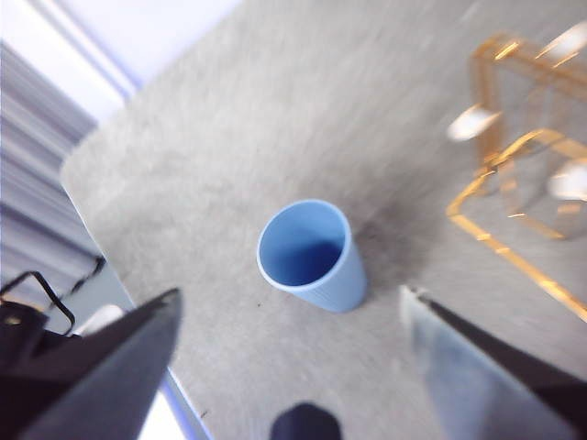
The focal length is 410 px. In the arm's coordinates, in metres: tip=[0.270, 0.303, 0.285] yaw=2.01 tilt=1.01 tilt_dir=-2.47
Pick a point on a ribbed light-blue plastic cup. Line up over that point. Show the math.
Ribbed light-blue plastic cup: at (308, 257)
Going straight down, the gripper lands at: (410, 420)
Gap right in the picture ≈ -0.074 m
Gap up in the picture ≈ 0.145 m
Picture right, in the arm's axes = (cos(yaw), sin(yaw)) = (cos(2.01), sin(2.01)) = (-0.425, 0.905)
Picture up, in the arm's axes = (-sin(yaw), cos(yaw)) = (-0.905, -0.425)
Move = gap right * picture right + gap up * picture up = -0.074 * (-0.425, 0.905) + 0.145 * (-0.905, -0.425) = (-0.100, -0.129) m
Goal = tip + move = (0.270, 0.303) + (-0.100, -0.129) = (0.170, 0.174) m
Length of the move = sqrt((-0.100)^2 + (-0.129)^2) = 0.163 m
Lined up before the move (within 0.02 m)? 0.163 >= 0.02, so no
